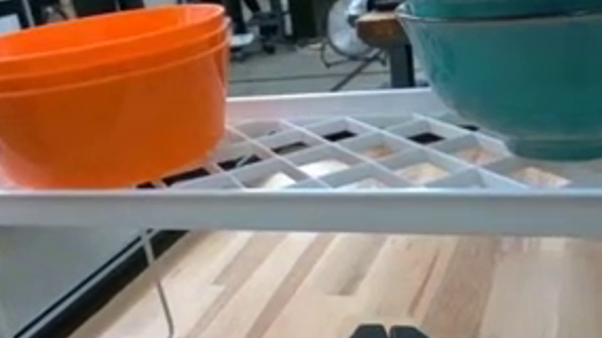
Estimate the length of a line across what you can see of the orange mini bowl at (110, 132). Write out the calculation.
Actual span ≈ 4.1 cm
Opposite edges: (92, 82), (110, 186)
Span in pixels = √((110 - 92)² + (186 - 82)²) = 106 px
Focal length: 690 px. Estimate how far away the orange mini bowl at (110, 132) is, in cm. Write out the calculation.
Depth = focal length · actual span / span in pixels = 690 · 4.1 / 106 = 26.7 cm
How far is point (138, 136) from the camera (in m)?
0.260
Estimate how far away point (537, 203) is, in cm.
20.0
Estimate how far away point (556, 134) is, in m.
0.223
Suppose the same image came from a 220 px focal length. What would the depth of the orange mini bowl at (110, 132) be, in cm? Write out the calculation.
Depth = focal length · actual span / span in pixels = 220 · 4.1 / 106 = 8.5 cm
